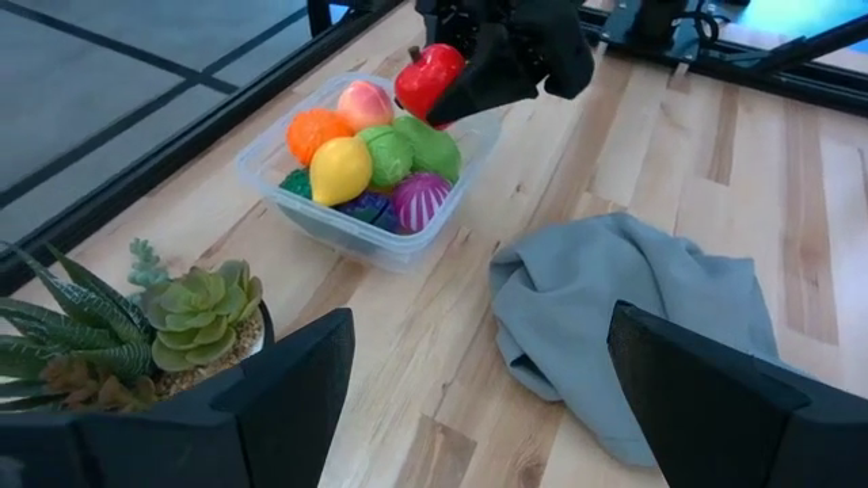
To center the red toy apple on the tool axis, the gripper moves 0.017 meters left and 0.066 meters up.
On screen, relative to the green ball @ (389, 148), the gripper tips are lower.
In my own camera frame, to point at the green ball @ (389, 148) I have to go up.
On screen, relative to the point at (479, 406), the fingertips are higher.
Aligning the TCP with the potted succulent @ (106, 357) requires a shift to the left.
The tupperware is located 0.198 meters from the end effector's fingertips.
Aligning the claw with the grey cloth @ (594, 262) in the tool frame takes 0.099 meters right and 0.059 meters down.
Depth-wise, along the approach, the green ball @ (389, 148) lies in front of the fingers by 0.258 meters.
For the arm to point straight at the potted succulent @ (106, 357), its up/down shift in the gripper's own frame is 0.059 meters down.
